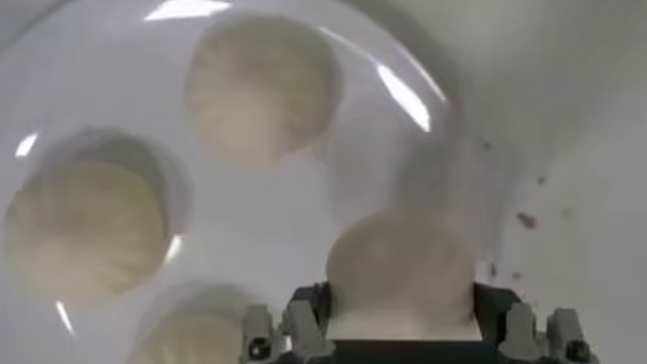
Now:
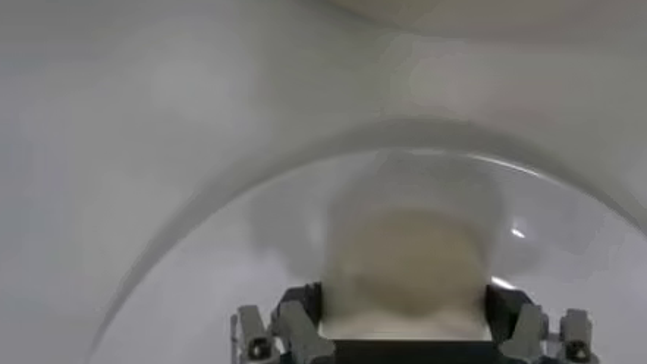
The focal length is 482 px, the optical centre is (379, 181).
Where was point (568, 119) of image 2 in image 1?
[417, 17]
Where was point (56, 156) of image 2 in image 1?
out of view
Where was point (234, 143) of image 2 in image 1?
out of view
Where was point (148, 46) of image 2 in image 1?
out of view
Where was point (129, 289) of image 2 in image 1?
[34, 24]
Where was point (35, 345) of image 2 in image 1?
out of view
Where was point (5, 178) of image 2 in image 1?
out of view
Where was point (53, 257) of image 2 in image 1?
out of view
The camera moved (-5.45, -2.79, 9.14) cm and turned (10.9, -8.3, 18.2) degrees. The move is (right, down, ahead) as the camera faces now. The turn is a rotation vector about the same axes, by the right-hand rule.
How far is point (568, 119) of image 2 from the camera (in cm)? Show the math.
Same point in image 1: (417, 17)
Lens distortion: small
Without the rotation = (417, 17) rotated by (-10.9, 8.3, -18.2) degrees = (446, 97)
Parallax in x = 446 − 568 = -122 px
Pixels from centre = 446 − 379 = 67 px
Depth = (focal length × move right − pixels from centre × move ahead) / parallax = (482 × (-5.45) − 67 × 9.14) / (-122) = (-2626.9 − 612.38) / (-122) = -3239.28 / (-122) = 26.6 cm
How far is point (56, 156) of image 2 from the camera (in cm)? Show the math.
Same point in image 1: out of view, so can't triangulate
Depth ≈ 25.1 cm
